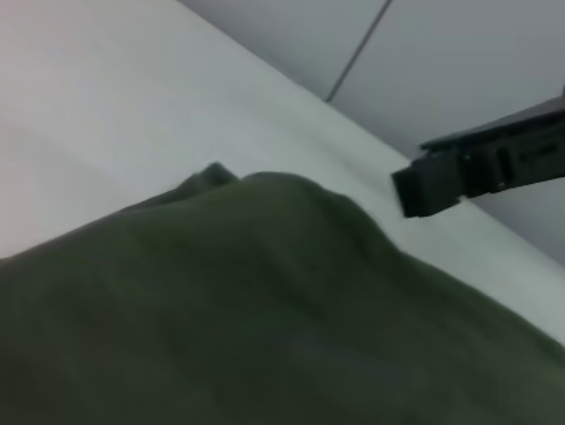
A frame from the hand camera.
Input: Where along the depth axis is the spot at pixel column 38, row 81, counting from the camera? A rough figure will do. Answer in a sentence.
Output: From the lens, the spot at pixel column 38, row 81 is about 46 centimeters away.
Input: What's the distance to the cloth located at column 206, row 366 from the camera position? A rough figure will do. Answer in a sentence.
Output: From where the picture was taken, the cloth located at column 206, row 366 is about 30 centimeters away.
Input: Say how much deeper the spot at pixel column 120, row 29 sits than the spot at pixel column 165, row 379. A rough figure will do. Answer in a sentence.
Output: The spot at pixel column 120, row 29 is farther from the camera than the spot at pixel column 165, row 379 by 36 centimeters.
Input: What's the z-distance of the spot at pixel column 179, row 299 from the camera? A rough figure will do. Answer in a sentence.
Output: The camera is separated from the spot at pixel column 179, row 299 by 32 centimeters.
Input: Report the point-to-point distance between the spot at pixel column 38, row 81 and the cloth located at column 206, row 366. A rough figure will do. Answer in a sentence.
Output: Measured in 3D, the distance from the spot at pixel column 38, row 81 to the cloth located at column 206, row 366 is 23 centimeters.
Input: Let me know the depth of the spot at pixel column 462, row 19. A rough figure will do. Answer in a sentence.
Output: In camera coordinates, the spot at pixel column 462, row 19 has a depth of 78 centimeters.
Input: Compared with the spot at pixel column 185, row 113, is the spot at pixel column 331, row 114 farther from the camera?
Output: yes
Input: Report the point-to-point distance between the spot at pixel column 462, row 19 and the spot at pixel column 179, row 299. A rough figure will do. Answer in a sentence.
Output: Taking depth into account, the spot at pixel column 462, row 19 and the spot at pixel column 179, row 299 are 55 centimeters apart.
